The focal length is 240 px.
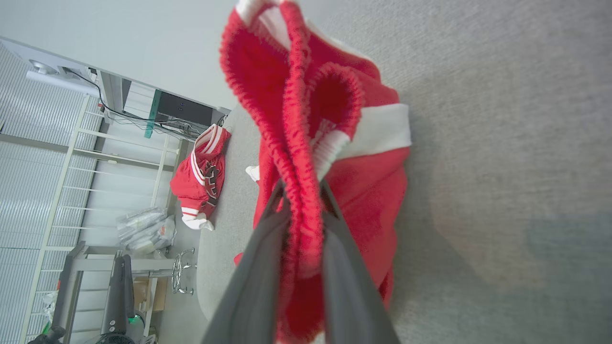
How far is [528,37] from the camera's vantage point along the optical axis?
0.386ft

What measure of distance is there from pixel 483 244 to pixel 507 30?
0.394ft

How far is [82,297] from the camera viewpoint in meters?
2.16

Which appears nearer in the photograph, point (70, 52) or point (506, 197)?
point (506, 197)

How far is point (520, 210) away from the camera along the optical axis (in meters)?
0.11

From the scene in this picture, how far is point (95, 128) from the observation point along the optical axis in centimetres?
245.6

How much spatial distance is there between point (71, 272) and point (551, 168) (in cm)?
287.0

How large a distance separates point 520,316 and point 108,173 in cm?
331.8

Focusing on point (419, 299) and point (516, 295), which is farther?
point (419, 299)

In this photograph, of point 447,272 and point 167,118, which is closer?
point 447,272

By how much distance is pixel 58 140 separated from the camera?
227.8 centimetres

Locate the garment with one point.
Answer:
[363, 191]

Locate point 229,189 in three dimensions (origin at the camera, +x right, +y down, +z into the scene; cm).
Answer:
(-14.0, 3.6, 43.6)

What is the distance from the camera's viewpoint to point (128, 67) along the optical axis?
0.93m

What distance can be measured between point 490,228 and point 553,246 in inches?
0.96

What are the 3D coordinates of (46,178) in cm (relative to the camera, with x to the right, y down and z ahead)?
(-258.7, 8.2, 222.3)

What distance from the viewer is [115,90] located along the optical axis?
1358mm

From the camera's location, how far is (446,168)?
137mm
